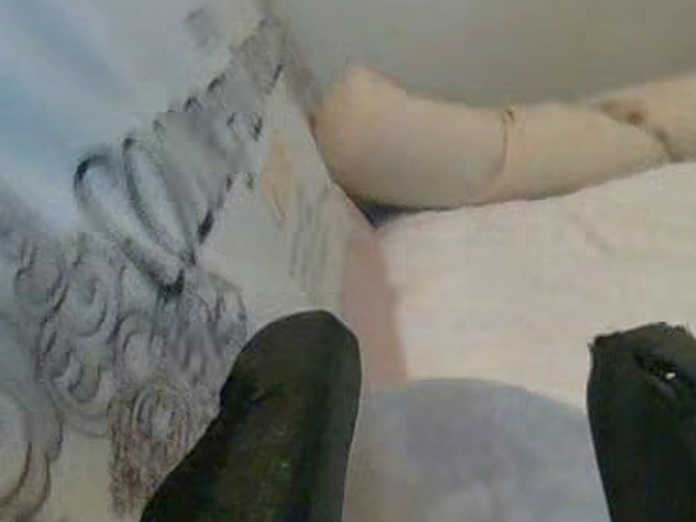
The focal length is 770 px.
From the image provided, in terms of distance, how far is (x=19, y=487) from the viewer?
6.29 inches

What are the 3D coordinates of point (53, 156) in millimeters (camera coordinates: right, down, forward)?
(-88, -31, 240)

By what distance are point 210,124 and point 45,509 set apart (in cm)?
32.4

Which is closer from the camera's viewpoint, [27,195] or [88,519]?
[88,519]

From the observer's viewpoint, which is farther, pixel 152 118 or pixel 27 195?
pixel 152 118

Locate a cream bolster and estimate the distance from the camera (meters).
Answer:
[537,145], 1.060 meters

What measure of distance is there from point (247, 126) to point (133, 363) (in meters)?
0.354

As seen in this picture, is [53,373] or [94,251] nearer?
[53,373]

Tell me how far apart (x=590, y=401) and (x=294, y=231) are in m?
0.501

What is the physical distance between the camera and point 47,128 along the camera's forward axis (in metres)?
0.246

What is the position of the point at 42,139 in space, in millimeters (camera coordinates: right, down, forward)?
(-91, -36, 238)

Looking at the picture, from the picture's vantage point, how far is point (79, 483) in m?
0.180

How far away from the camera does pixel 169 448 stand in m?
0.230

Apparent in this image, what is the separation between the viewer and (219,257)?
36.3cm

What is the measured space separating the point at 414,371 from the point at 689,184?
0.518 metres

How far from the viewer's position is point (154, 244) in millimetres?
288

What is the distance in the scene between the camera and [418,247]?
97.3cm

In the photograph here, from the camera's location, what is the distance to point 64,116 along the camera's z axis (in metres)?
0.263
